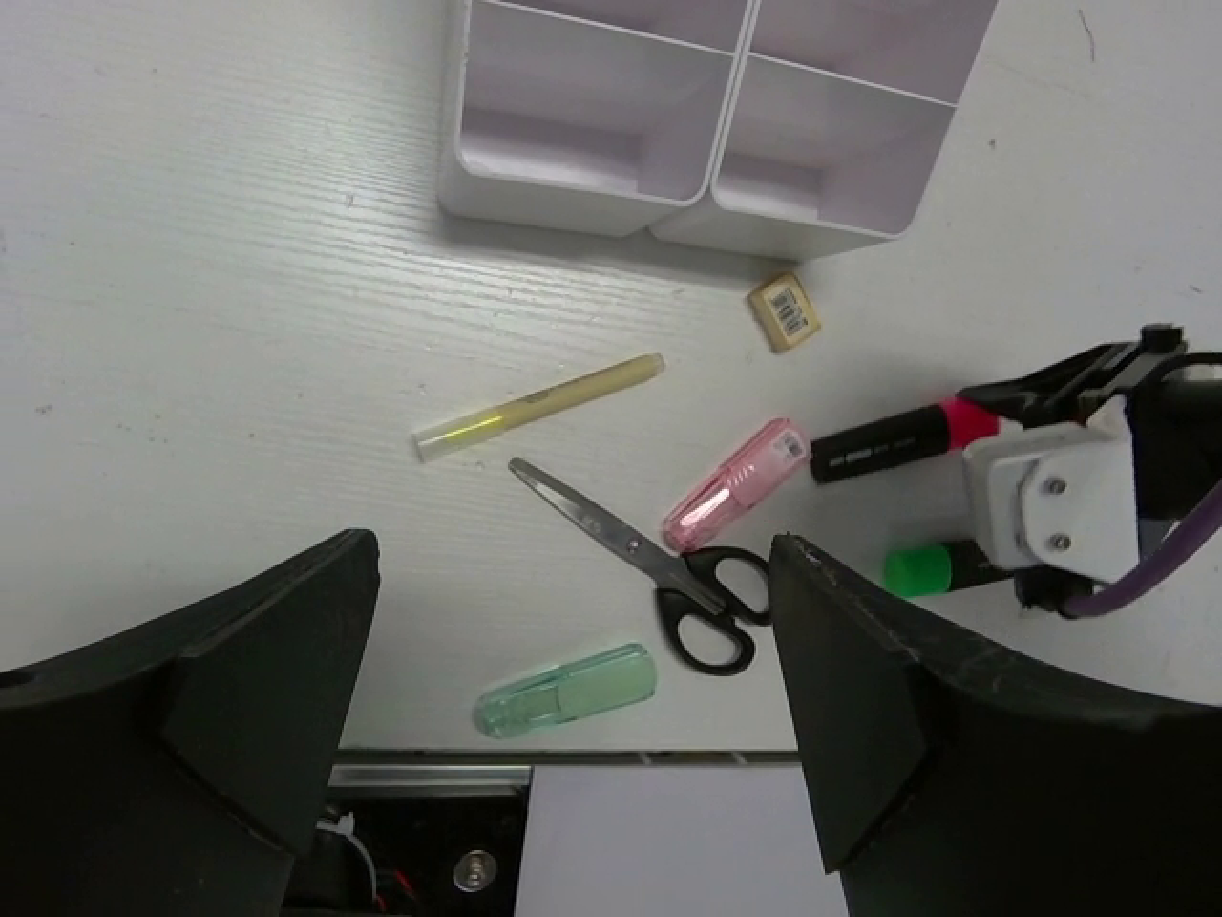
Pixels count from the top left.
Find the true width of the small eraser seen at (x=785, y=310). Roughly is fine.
~1 in.
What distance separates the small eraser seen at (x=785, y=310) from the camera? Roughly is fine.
~14 in.
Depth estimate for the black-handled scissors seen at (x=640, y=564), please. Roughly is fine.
~14 in.
